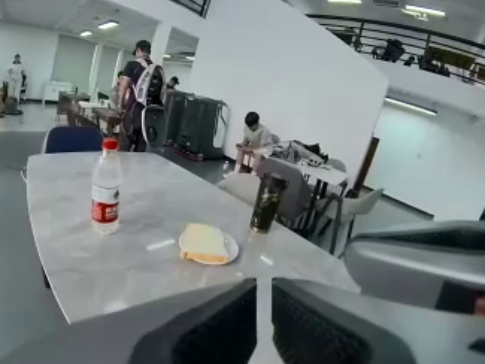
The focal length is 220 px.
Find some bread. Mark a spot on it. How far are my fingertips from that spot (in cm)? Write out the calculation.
Where the fingertips would meet: at (276, 271), depth ≈ 11.0 cm
Bread: at (203, 245), depth ≈ 52.6 cm
Forward = object depth - fingertip depth = 52.6 - 11.0 = 41.6 cm
Right of the fingertips ≈ -14.8 cm
Down from the fingertips ≈ 13.8 cm
Total distance = √(forward² + right² + down²) = √(41.6² + (-14.8)² + 13.8²) = 46.3 cm
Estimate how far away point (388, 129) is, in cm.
484.9
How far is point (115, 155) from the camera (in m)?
0.442
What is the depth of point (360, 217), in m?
3.384
